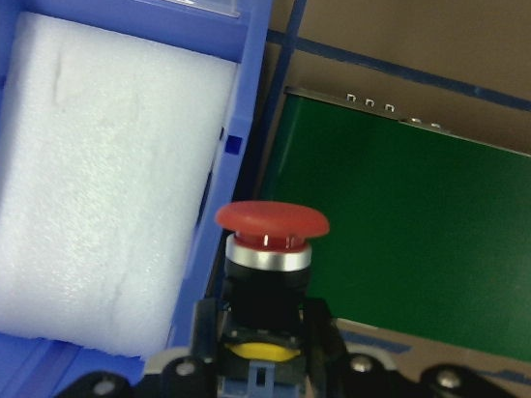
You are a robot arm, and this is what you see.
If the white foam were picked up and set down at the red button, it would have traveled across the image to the right.
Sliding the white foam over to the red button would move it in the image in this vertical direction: down.
